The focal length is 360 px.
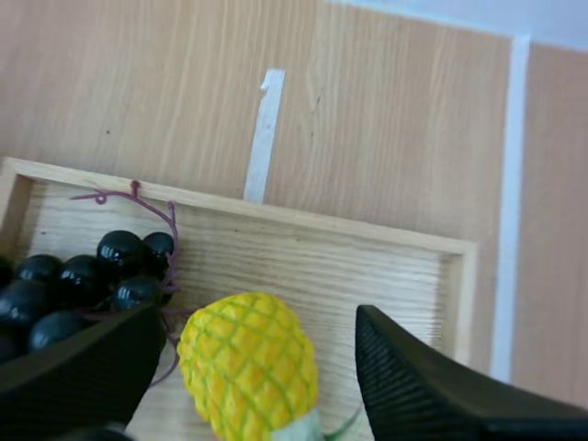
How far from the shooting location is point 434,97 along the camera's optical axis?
236 millimetres

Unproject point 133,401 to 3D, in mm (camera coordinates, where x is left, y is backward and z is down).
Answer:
(46, -101, 51)

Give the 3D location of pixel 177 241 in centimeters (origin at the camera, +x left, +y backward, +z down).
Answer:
(6.1, -18.4, 0.9)

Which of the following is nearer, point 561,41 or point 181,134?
point 181,134

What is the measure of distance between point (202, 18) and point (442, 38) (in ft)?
0.534

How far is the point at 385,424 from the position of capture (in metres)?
0.086

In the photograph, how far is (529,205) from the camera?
23.1cm

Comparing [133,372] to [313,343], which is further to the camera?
[313,343]

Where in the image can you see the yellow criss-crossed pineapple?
(241, 353)

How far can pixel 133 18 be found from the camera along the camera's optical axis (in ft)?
0.751

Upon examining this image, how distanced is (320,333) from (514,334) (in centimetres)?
12.3

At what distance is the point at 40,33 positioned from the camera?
0.733 feet

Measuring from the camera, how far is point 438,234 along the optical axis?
8.82 inches

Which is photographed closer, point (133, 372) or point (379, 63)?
point (133, 372)

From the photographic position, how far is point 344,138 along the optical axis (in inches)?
8.98

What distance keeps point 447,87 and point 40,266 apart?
25.6cm

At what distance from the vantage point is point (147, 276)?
0.551 ft

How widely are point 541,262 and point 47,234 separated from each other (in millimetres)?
300
